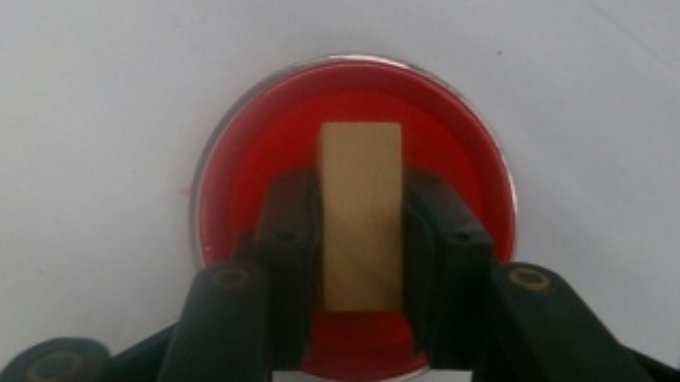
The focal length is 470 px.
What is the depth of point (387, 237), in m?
0.075
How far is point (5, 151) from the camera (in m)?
0.116
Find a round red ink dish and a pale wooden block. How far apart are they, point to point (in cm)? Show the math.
Round red ink dish: at (237, 151), depth ≈ 10.9 cm
Pale wooden block: at (359, 207), depth ≈ 7.4 cm
Offset across the image ≈ 2.8 cm
Depth offset = 10.9 − 7.4 = 3.5 cm
Total distance = √(offset across the image² + depth offset²) = √(2.8² + 3.5²) = 4.5 cm
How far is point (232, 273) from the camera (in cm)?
7.2
